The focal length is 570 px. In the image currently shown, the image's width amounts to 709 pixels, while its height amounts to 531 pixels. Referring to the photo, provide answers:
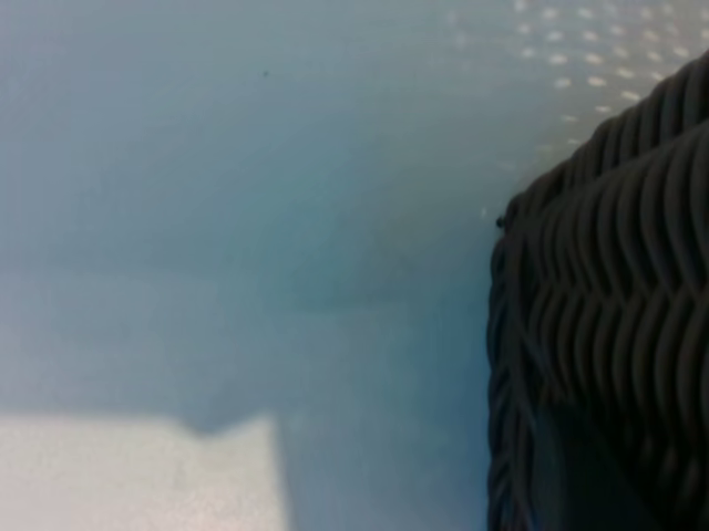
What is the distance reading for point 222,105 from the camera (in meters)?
0.135

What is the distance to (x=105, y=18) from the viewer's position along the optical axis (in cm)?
13.0
